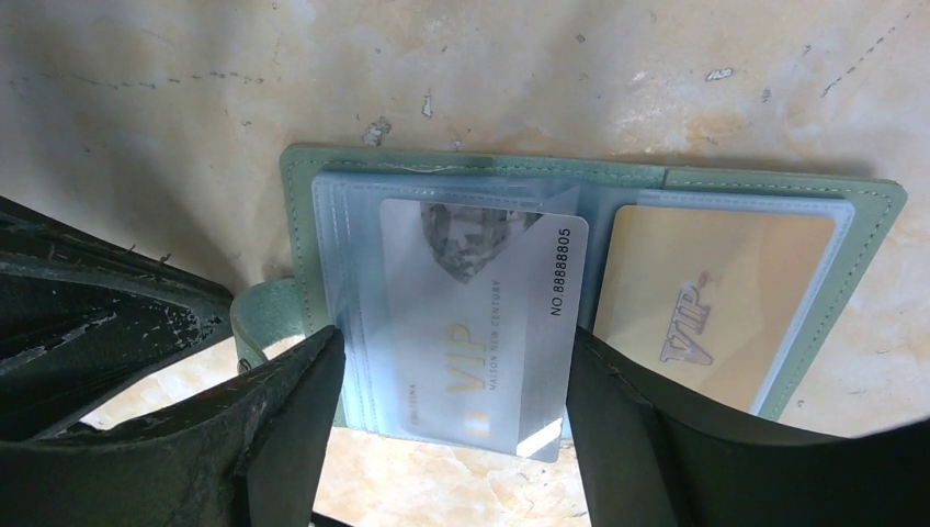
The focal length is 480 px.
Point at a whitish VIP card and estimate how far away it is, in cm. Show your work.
Pixel: (483, 264)
Endpoints: (389, 320), (572, 339)
Size in pixels = sqrt((572 - 389)**2 + (339 - 320)**2) = 184 px
Actual size ~ 5.3 cm
Distance = focal length * actual size / size in pixels = 480 * 5.3 / 184 = 13.8 cm
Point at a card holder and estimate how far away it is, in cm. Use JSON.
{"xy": [876, 197], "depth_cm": 12.4}
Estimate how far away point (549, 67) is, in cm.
11.5
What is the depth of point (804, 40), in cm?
10.9
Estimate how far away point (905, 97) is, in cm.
11.4
